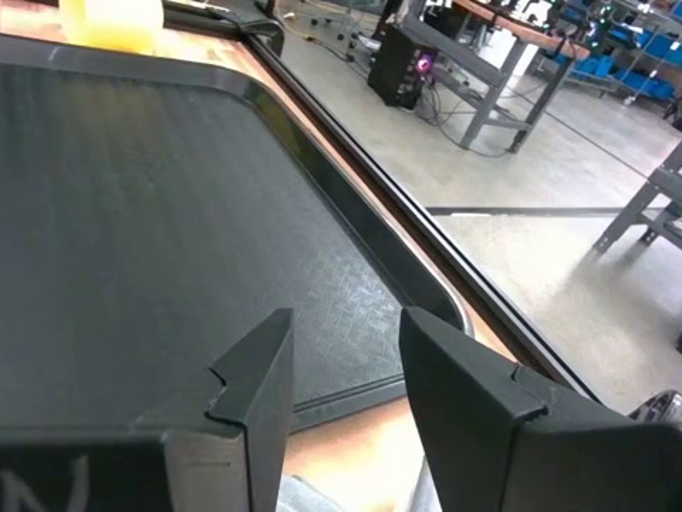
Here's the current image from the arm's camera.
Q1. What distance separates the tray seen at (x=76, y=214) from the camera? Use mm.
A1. 297 millimeters

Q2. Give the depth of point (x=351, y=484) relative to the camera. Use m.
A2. 0.233 meters

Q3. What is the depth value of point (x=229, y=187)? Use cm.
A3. 38.6 centimeters

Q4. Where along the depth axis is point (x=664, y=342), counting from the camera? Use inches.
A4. 83.8 inches

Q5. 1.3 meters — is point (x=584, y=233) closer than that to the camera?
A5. Nope

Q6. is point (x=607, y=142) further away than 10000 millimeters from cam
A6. Nope

